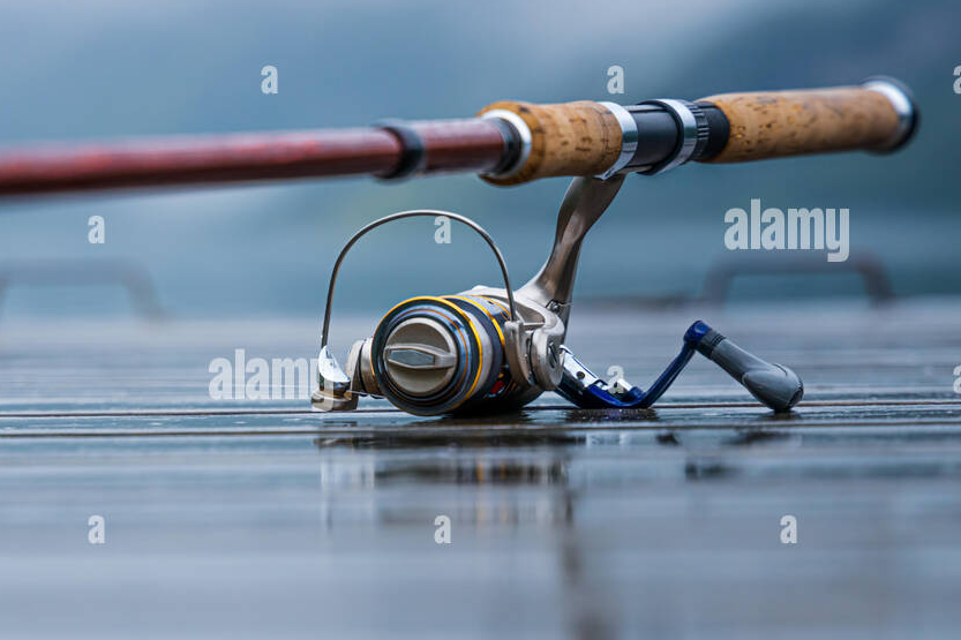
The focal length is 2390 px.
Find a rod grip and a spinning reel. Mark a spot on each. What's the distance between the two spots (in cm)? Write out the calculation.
Rod grip: pixel (815, 121), depth ≈ 78.2 cm
Spinning reel: pixel (511, 338), depth ≈ 80.4 cm
Difference across the image ≈ 12.0 cm
Depth difference = 80.4 - 78.2 = 2.2 cm
Straight-line distance = sqrt(difference across the image^2 + depth difference^2) = sqrt(12.0^2 + 2.2^2) = 12.2 cm
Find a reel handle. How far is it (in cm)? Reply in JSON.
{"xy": [750, 370], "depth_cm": 83.2}
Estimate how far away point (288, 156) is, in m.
0.579
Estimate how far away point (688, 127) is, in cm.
75.1
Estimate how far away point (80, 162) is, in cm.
54.8
